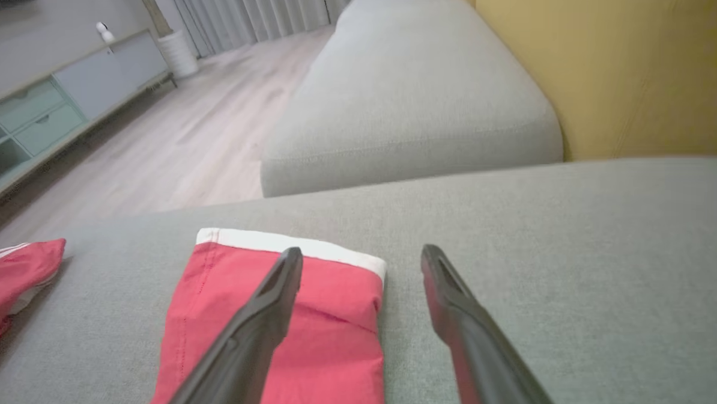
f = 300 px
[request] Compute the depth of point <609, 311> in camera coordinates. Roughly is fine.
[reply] 193 mm
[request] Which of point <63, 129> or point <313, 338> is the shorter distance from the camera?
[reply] point <313, 338>
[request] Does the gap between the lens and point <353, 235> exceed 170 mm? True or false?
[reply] true
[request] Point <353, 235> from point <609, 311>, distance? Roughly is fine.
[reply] 214 mm
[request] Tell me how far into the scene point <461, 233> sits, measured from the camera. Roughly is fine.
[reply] 276 mm
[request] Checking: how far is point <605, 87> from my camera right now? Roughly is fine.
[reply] 419 mm
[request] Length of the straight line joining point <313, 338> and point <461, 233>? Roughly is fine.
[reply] 167 mm
